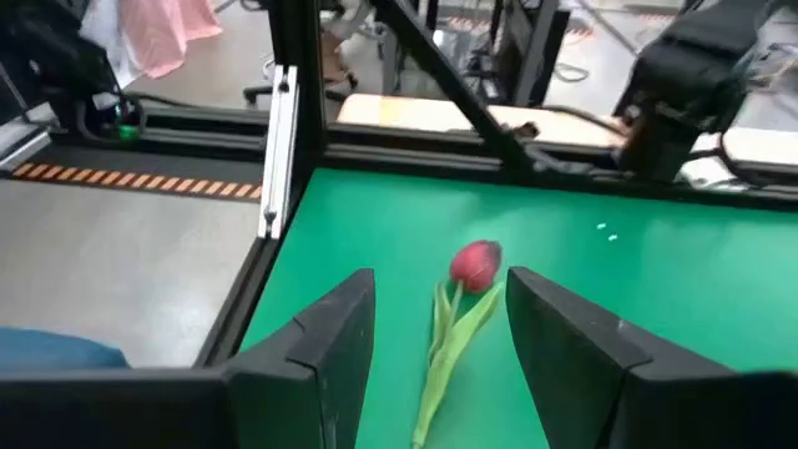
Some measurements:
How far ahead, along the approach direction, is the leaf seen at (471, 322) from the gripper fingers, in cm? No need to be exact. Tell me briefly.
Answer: 13 centimetres ahead.
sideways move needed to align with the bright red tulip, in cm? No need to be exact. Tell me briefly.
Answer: 5 centimetres to the right, roughly.
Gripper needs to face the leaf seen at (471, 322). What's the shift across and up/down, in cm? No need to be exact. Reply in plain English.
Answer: 4 centimetres to the right and 10 centimetres down in the gripper frame.
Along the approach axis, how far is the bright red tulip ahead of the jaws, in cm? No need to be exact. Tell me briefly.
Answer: 18 centimetres in the pointing direction.
